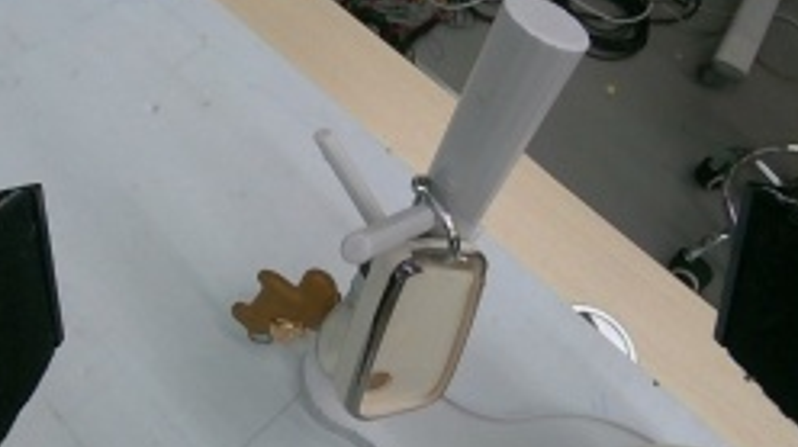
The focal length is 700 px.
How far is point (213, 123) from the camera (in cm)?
43.8
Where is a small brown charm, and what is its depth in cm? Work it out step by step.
Position in the image: (291, 307)
Edges: (286, 281), (286, 339)
Apparent span = 339 − 281 = 58 px
True span ≈ 3.0 cm
Distance from the camera = focal length × true span / apparent span = 700 × 3.0 / 58 = 36.2 cm
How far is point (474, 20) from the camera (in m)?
1.45
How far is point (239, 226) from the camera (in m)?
0.40
